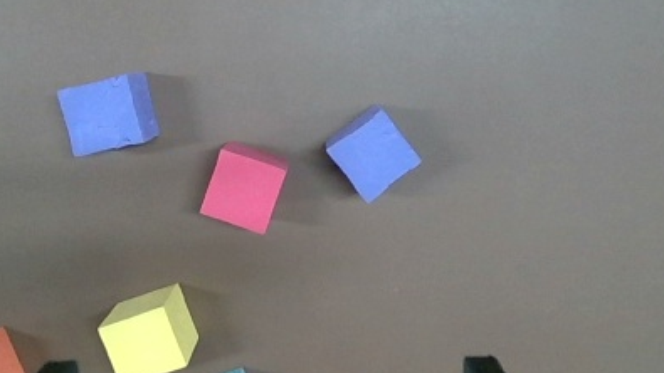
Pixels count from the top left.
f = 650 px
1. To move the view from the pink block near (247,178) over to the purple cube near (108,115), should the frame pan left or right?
left
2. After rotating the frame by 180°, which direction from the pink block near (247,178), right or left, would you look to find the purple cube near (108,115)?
right
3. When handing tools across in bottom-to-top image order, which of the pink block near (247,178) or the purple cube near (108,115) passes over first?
the pink block
